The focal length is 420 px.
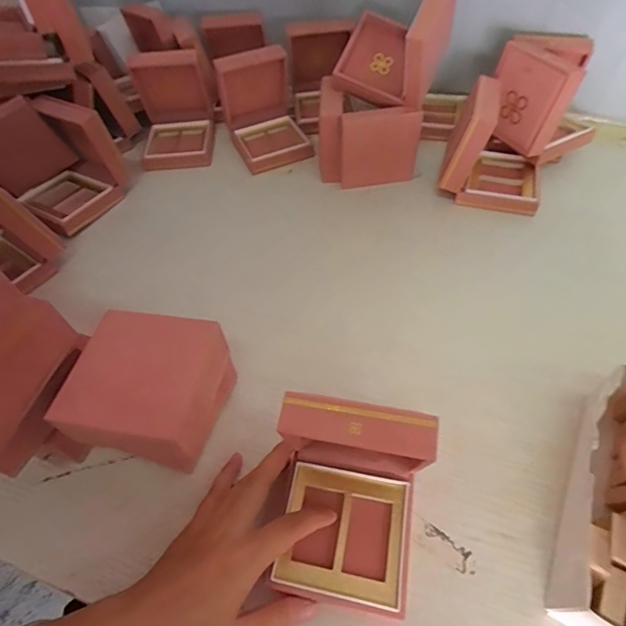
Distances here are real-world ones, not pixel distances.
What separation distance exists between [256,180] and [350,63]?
17.1cm

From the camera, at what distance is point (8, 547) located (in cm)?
31.1

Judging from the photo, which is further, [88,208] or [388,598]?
[88,208]

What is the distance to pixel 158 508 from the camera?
0.32 meters

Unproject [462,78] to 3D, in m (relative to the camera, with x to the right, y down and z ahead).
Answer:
(0.214, -0.337, 0.602)

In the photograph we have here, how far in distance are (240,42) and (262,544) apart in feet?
2.05

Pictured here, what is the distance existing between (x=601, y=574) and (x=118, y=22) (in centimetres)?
82.4

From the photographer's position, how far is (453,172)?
46.4 centimetres

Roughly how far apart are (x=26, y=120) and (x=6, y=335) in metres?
0.35

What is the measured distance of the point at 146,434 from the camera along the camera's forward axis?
0.26m

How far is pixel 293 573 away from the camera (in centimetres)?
27.4

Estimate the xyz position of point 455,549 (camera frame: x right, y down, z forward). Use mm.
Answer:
(99, 163, 291)

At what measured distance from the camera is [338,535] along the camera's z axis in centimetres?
28.7

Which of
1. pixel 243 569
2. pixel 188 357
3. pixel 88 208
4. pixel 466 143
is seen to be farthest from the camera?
pixel 88 208

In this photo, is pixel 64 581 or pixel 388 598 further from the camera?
pixel 64 581

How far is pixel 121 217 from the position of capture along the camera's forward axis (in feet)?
1.67

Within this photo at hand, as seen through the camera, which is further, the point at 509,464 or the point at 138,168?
the point at 138,168

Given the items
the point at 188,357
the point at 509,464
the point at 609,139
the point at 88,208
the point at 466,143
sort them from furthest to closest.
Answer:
1. the point at 609,139
2. the point at 88,208
3. the point at 466,143
4. the point at 509,464
5. the point at 188,357

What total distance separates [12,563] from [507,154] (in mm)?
634

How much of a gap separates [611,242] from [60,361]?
559 mm

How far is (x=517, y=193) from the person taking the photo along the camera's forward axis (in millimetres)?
492

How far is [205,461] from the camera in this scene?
33.4 centimetres

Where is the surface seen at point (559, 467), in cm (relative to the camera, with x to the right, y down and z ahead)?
(18.5, 11.6, 31.5)
